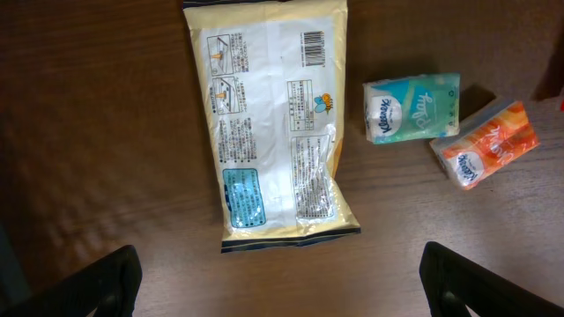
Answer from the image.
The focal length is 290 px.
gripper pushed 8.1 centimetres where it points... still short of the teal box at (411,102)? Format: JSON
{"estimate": true}
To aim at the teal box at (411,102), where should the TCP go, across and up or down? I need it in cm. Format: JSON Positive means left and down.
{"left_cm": -10.8, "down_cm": -1.0}
